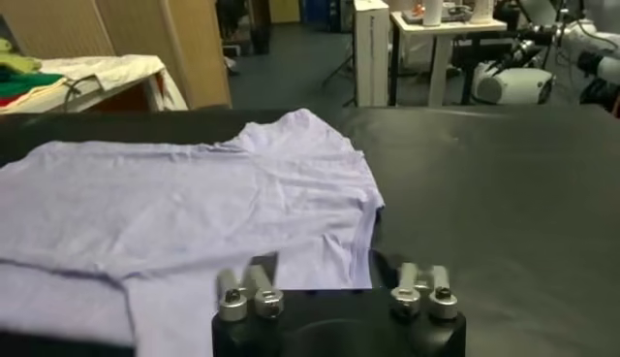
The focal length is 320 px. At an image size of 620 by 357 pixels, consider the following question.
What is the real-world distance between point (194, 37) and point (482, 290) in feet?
8.246

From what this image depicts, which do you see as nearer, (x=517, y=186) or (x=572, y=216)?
(x=572, y=216)

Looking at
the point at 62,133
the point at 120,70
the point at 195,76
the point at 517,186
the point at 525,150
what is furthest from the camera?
the point at 195,76

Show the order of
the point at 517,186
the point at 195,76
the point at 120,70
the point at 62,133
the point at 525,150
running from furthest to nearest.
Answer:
1. the point at 195,76
2. the point at 120,70
3. the point at 62,133
4. the point at 525,150
5. the point at 517,186

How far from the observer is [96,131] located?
592mm

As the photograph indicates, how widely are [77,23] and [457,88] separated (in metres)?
2.998

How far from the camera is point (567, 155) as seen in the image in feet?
1.319

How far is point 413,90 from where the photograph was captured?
2.964 metres

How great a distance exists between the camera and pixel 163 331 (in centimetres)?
23.8

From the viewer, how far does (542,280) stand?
25.2cm

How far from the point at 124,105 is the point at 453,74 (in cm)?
306.7

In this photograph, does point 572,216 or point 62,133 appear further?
point 62,133

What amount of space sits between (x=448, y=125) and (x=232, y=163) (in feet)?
1.093

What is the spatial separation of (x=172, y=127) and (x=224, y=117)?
0.093 m

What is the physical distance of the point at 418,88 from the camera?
117.15 inches

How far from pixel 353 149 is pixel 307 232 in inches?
6.94

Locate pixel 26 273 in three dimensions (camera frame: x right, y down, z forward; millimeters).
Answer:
(-272, 85, 300)

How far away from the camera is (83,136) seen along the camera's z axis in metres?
0.577

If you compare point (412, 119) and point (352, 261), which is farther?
point (412, 119)

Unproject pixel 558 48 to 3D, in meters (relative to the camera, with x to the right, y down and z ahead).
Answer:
(0.971, -0.530, 1.241)

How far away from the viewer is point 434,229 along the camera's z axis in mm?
311

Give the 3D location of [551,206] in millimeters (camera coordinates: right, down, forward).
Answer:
(247, 23, 325)

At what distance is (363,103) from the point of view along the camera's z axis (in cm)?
128.4
